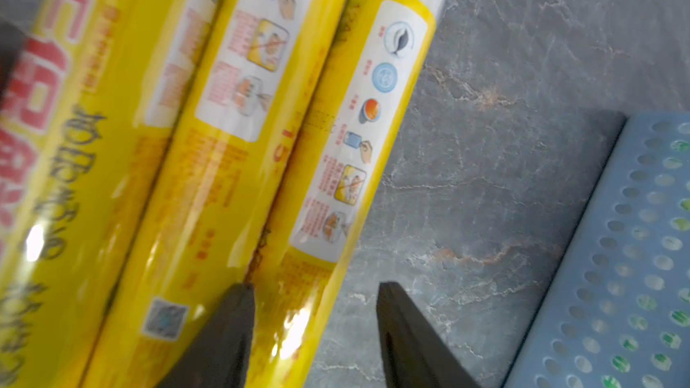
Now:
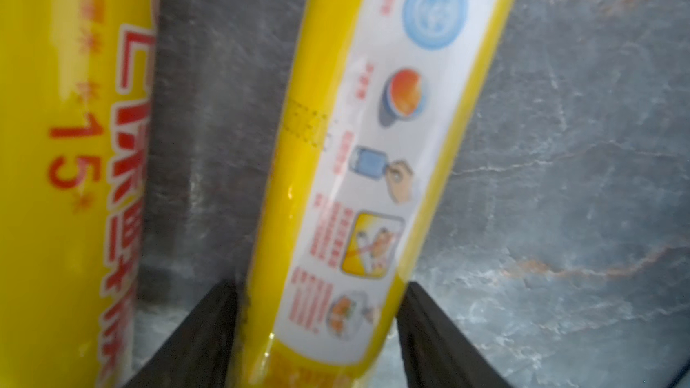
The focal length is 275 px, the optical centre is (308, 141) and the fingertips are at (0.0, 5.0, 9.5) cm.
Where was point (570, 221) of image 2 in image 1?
[465, 224]
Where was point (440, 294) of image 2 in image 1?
[398, 270]
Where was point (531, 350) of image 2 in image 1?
[445, 317]
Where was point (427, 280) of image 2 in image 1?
[391, 259]
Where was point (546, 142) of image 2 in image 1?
[453, 174]
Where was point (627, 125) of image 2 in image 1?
[489, 169]
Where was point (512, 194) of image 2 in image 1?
[437, 203]
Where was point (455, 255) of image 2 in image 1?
[407, 242]
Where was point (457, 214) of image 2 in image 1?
[409, 214]
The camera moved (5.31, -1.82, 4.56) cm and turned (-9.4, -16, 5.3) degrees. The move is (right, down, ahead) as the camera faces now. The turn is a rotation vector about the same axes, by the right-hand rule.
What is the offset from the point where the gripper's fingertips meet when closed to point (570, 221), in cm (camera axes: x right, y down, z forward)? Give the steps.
Match in image 1: (465, 224)
Lens distortion: small, but non-square pixels can throw off triangulation
Depth: about 11.1 cm
Right of the camera: about 10.6 cm
Down from the camera: about 3.0 cm
From the fingertips = (right, down, depth) - fingertips = (10.6, 3.0, 11.1) - (0.0, 5.0, 9.5) = (10.6, -2.0, 1.6) cm
Between the fingers? no
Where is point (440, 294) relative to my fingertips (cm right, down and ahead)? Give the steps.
Match in image 1: (398, 270)
Lens distortion: small
Without the rotation = (398, 270) rotated by (9.4, 16, -5.3) degrees = (496, 220)
Shift in y = 220 - 294 = -74 px
Pixels from centre = 220 - 141 = 79 px
Depth = (focal length * move down - pixels from centre * move ahead) / shift = (275 * (-1.82) - 79 * 4.56) / (-74) = (-500.5 - 360.24) / (-74) = -860.74 / (-74) = 11.6 cm
Right of the camera: about 5.6 cm
Down from the camera: about 6.1 cm
From the fingertips = (right, down, depth) - fingertips = (5.6, 6.1, 11.6) - (0.0, 5.0, 9.5) = (5.6, 1.1, 2.1) cm
Between the fingers? no
